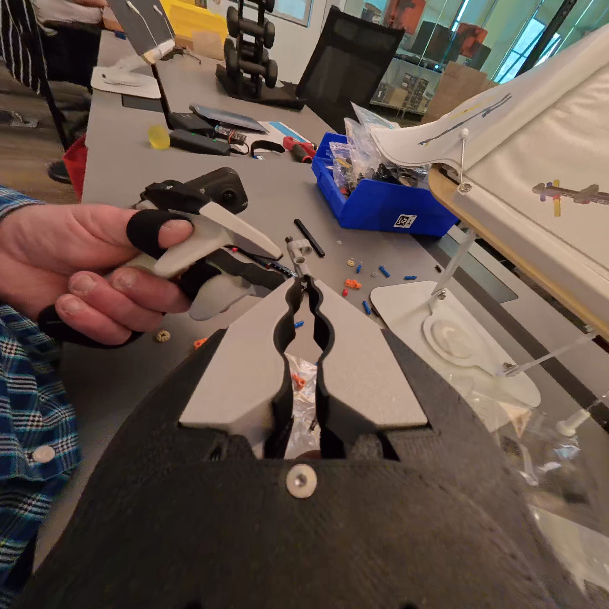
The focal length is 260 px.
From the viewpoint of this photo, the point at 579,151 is 24 cm away.
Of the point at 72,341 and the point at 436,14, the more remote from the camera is the point at 436,14.
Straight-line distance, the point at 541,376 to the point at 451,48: 657 cm.
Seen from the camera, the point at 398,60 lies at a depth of 434 cm.
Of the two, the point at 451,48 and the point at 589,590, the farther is the point at 451,48.
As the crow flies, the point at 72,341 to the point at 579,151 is 45 cm.
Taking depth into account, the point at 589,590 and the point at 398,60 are 616 cm apart.
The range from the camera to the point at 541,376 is 37 cm.
